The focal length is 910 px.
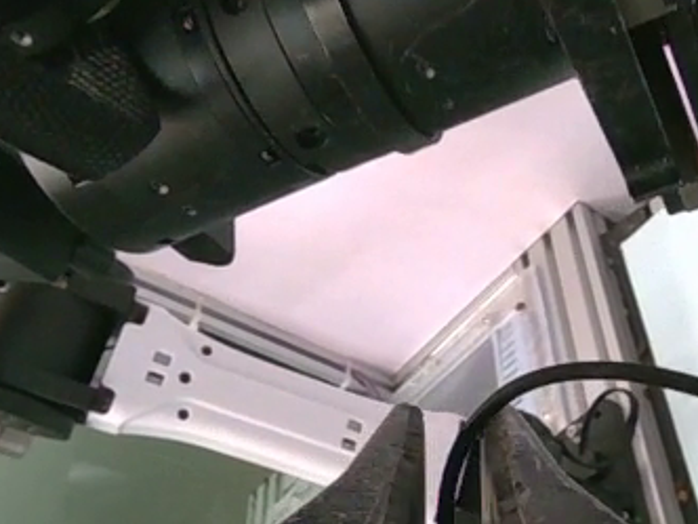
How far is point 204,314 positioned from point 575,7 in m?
0.752

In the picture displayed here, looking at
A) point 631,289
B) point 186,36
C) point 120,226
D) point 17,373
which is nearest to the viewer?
point 186,36

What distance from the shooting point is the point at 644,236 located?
26.80 inches

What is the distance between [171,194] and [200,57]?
0.030m

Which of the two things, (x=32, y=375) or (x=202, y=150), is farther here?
(x=32, y=375)

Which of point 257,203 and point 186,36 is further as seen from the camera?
point 257,203

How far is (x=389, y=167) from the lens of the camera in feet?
2.508

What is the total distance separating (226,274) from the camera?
85.2cm

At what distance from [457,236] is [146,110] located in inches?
25.80

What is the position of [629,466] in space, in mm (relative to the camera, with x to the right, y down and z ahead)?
(186, 135, 576)

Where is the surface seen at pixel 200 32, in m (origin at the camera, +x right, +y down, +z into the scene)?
(-0.026, -0.040, 0.167)

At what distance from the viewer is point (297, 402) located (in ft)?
1.669

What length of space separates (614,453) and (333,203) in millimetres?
331

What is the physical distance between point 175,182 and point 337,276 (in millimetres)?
671

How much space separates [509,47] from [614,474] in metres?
0.484

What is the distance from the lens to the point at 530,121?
0.728 meters

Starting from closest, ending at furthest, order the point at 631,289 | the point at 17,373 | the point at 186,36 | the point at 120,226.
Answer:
the point at 186,36, the point at 120,226, the point at 17,373, the point at 631,289

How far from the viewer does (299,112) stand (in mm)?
168

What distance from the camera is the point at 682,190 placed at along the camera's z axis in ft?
0.550

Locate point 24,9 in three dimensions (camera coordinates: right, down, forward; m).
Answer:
(-0.053, -0.041, 0.157)

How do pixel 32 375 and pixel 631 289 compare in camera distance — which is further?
pixel 631 289

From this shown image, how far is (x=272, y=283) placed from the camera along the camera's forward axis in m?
0.860

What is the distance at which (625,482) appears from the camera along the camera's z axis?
57.2 cm
